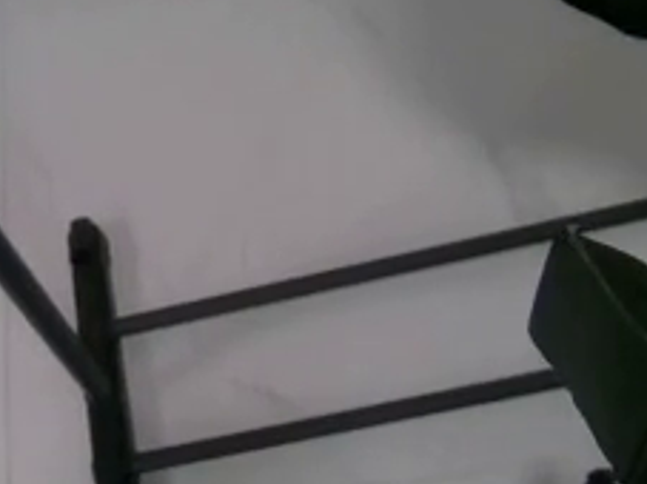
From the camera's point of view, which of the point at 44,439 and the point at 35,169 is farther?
the point at 35,169

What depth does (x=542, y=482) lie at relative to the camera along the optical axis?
2.649 ft

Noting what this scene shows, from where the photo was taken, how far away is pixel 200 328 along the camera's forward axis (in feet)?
2.925

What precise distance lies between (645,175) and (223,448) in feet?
1.549

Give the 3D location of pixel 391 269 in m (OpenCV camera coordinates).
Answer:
(0.060, 0.027, 0.914)

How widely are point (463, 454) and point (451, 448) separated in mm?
10

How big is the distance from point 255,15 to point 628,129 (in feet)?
1.360

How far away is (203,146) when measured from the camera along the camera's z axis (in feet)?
3.299

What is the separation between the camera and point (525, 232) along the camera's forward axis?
36.60 inches

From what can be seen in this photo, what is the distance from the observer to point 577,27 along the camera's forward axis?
1.048 metres

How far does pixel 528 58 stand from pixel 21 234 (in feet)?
1.843

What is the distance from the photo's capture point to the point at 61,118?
1.041m

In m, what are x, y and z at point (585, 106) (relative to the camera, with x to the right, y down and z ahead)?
(0.249, -0.132, 1.001)

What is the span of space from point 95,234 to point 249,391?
8.93 inches

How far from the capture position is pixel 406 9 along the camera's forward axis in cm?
108.5

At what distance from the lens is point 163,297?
913mm

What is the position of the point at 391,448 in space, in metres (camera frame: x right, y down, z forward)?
(0.056, 0.179, 0.825)

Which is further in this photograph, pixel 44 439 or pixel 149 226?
pixel 149 226

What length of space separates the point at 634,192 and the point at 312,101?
1.064 ft

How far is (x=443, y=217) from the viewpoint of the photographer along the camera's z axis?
3.095 feet
